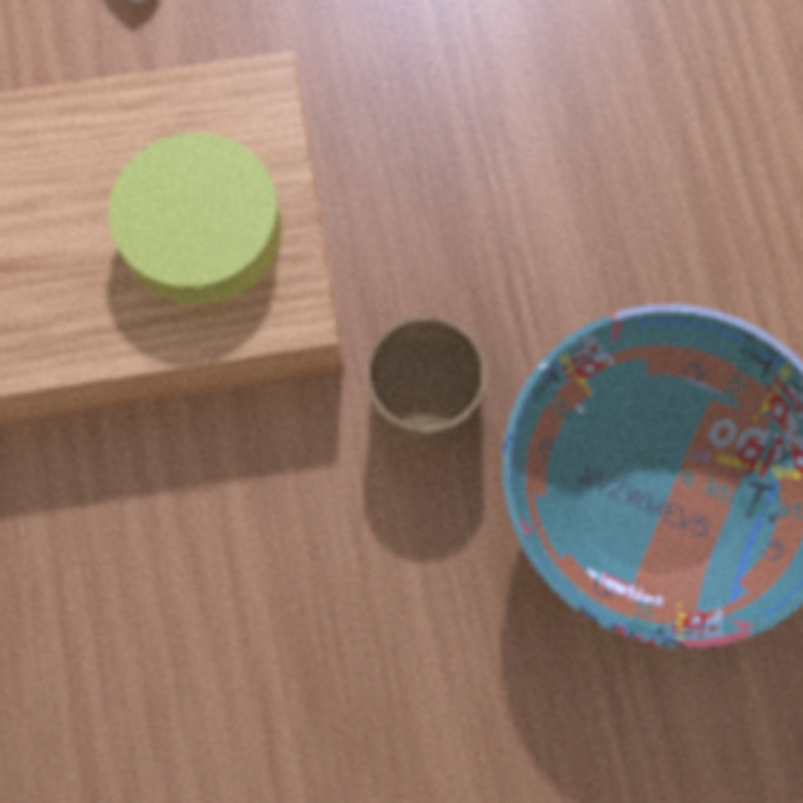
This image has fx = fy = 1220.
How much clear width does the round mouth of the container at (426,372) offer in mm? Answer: 32
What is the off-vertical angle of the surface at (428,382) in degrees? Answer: 90
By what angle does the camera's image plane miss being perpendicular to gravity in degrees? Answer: 16
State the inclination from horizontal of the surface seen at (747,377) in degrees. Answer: 55
